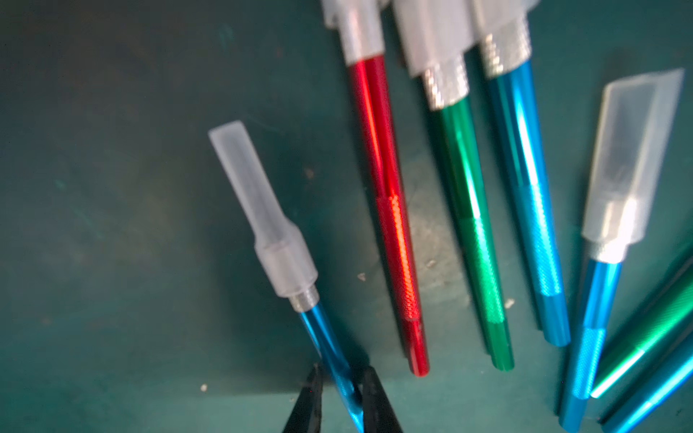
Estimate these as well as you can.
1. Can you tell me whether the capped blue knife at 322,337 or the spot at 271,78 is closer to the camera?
spot at 271,78
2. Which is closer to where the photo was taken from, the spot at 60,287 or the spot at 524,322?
spot at 60,287
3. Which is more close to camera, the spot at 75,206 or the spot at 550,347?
spot at 75,206
